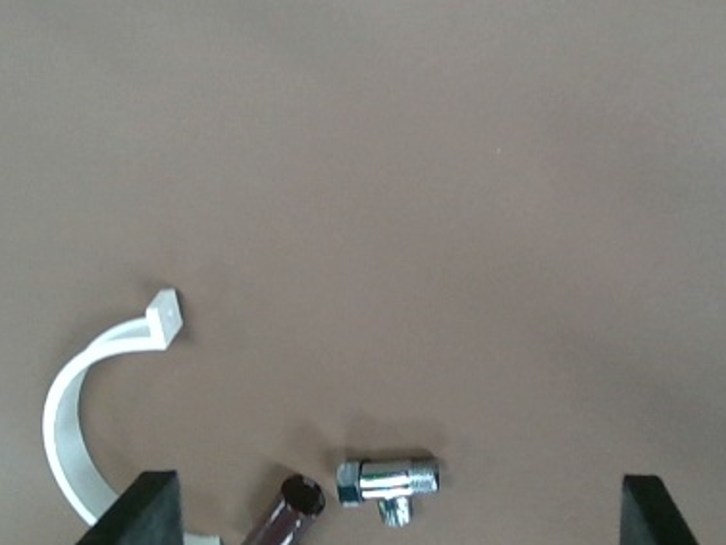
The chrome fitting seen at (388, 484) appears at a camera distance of 43.1 cm.
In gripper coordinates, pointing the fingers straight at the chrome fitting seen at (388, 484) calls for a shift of 2.4 cm left and 10.6 cm down.
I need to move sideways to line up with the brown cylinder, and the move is 7.8 cm left.
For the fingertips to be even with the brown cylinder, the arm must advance 26.5 cm.
